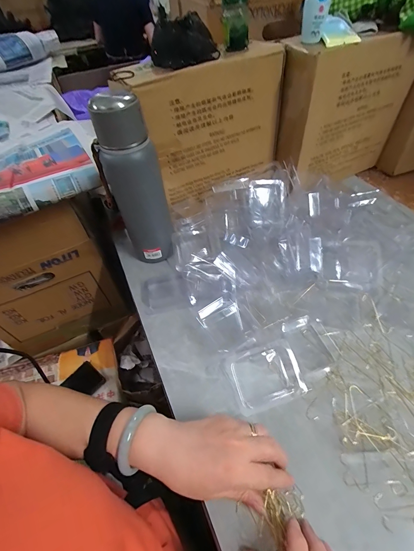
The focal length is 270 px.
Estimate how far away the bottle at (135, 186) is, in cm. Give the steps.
Edge pixels: (104, 91), (160, 261)
Actual size ≈ 29.3 cm
Size in the image = sqrt((160 - 104)^2 + (261 - 91)^2) = 179 px
Depth = focal length * actual size / size in the image = 270 * 29.3 / 179 = 44.2 cm
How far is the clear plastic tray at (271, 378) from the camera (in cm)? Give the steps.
Edge pixels: (233, 388), (297, 362)
Actual size ≈ 9.5 cm
Size in the image = sqrt((297 - 233)^2 + (388 - 362)^2) = 69 px
Depth = focal length * actual size / size in the image = 270 * 9.5 / 69 = 37.2 cm
